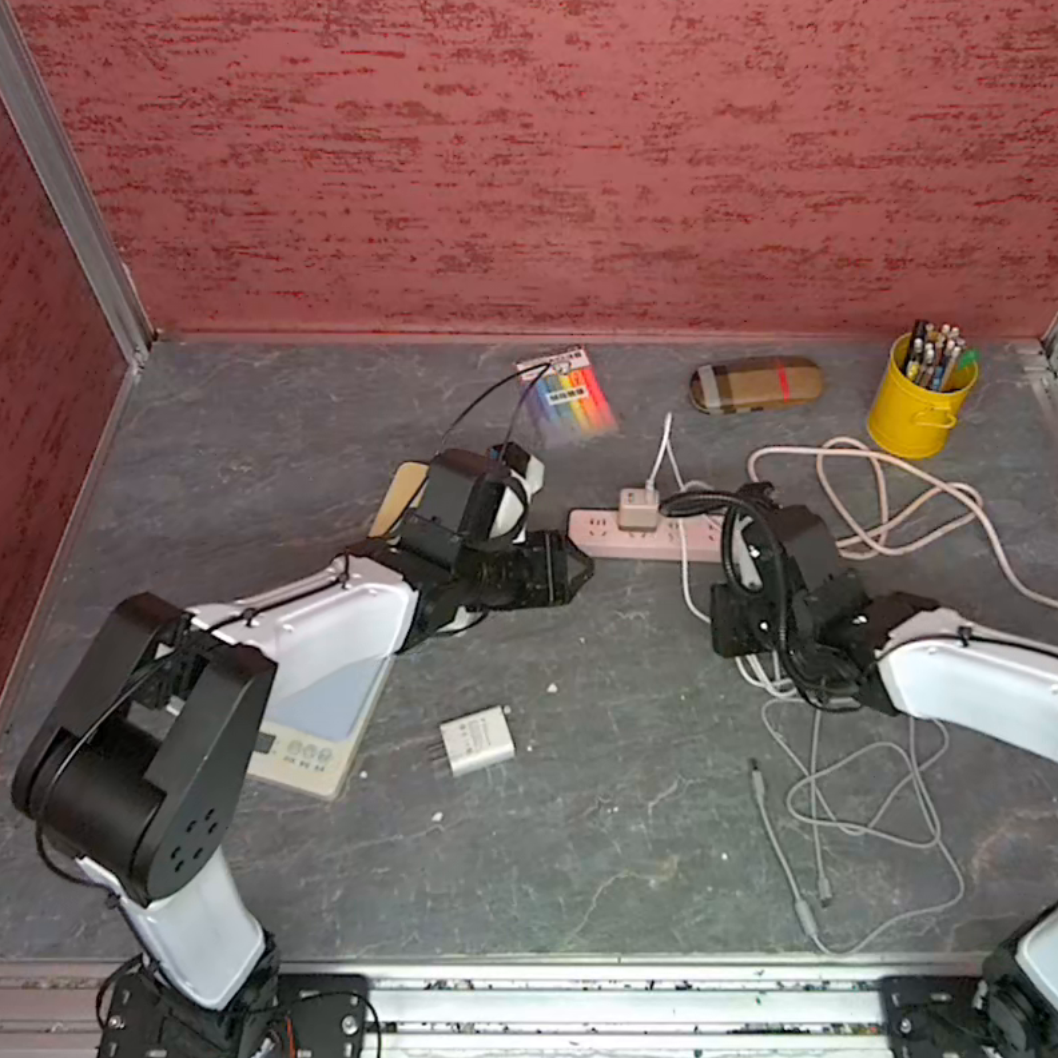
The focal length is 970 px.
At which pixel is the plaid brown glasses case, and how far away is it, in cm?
(715, 388), 114.8 cm
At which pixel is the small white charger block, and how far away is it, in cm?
(478, 739), 88.2 cm
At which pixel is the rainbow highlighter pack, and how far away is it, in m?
(571, 406), 1.155 m
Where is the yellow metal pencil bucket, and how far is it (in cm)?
(909, 418), 107.0 cm
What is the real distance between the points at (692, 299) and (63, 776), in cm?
91.1
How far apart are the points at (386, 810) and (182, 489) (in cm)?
44.8
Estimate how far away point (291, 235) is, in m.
1.15
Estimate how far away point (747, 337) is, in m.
1.26
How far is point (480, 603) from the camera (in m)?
0.81
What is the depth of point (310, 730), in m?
0.88
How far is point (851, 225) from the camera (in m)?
1.12
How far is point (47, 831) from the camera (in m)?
0.48
